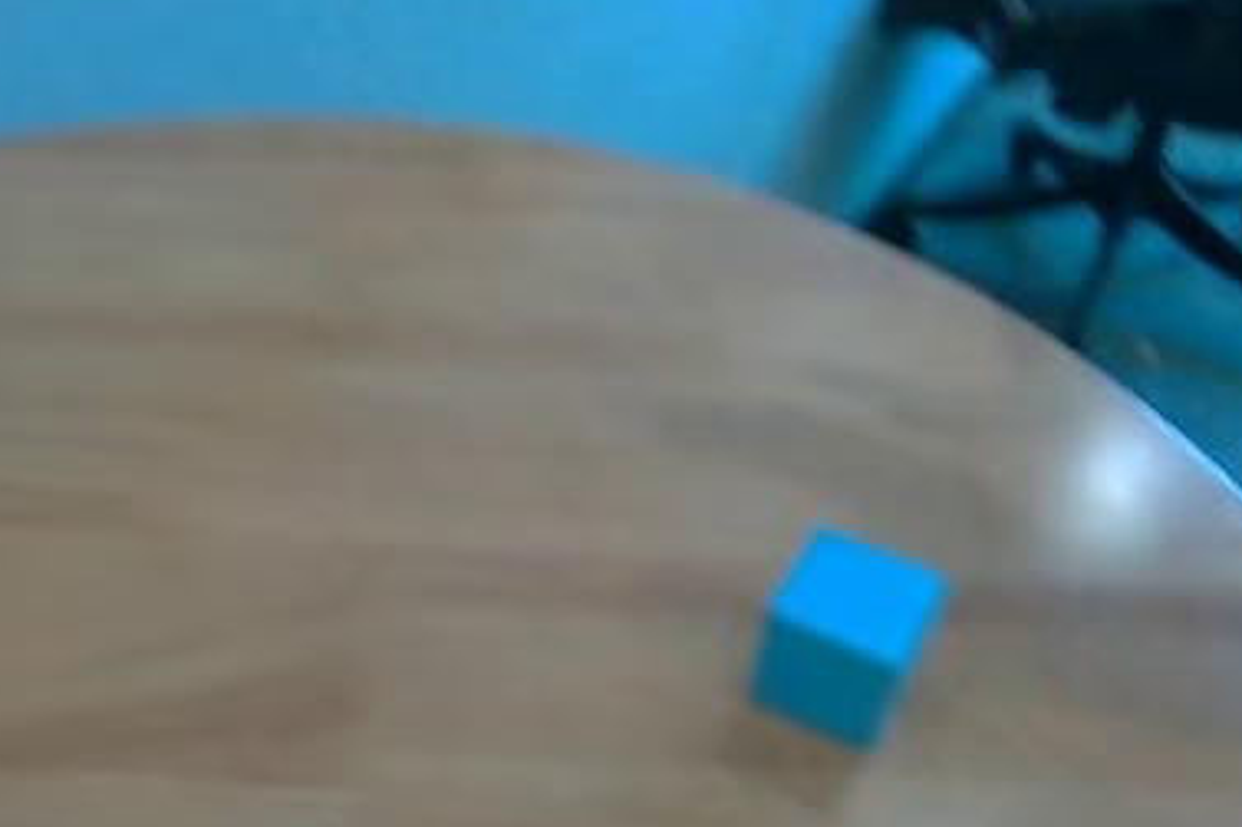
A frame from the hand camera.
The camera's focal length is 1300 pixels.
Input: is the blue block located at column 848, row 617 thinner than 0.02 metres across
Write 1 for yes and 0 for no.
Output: 0
